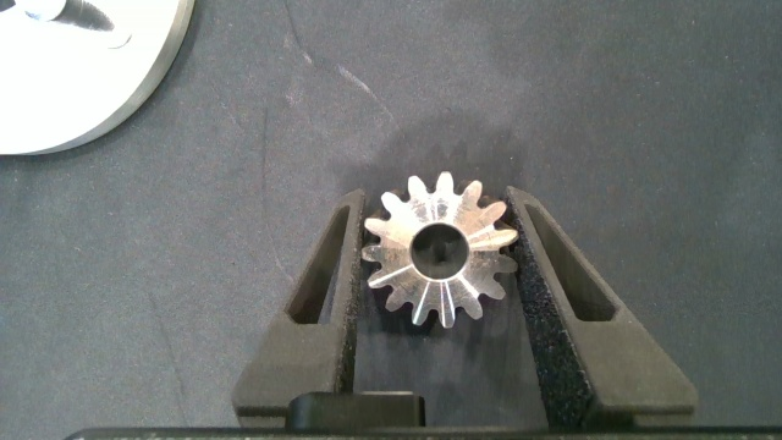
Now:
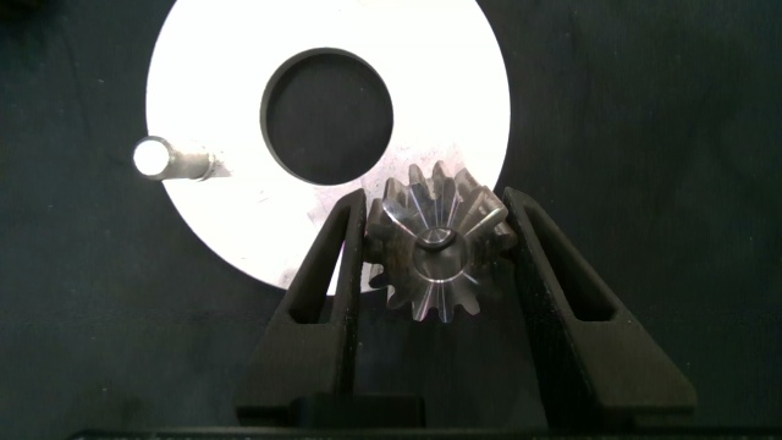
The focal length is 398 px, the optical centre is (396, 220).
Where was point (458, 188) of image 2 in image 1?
moved
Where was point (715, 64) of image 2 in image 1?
out of view
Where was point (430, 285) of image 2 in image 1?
moved
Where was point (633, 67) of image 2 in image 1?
out of view
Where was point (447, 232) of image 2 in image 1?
moved
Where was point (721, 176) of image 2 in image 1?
out of view
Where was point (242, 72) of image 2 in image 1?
out of view
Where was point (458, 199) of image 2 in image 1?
moved
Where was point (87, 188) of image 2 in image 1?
out of view
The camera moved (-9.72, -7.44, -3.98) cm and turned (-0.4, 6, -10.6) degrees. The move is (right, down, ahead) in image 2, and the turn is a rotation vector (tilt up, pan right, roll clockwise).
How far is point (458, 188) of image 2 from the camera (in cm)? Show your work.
Match in image 1: it moved, so can't triangulate
Estimated depth: about 10.8 cm
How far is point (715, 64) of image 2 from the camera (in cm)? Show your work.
Match in image 1: out of view, so can't triangulate
Estimated depth: about 14.6 cm
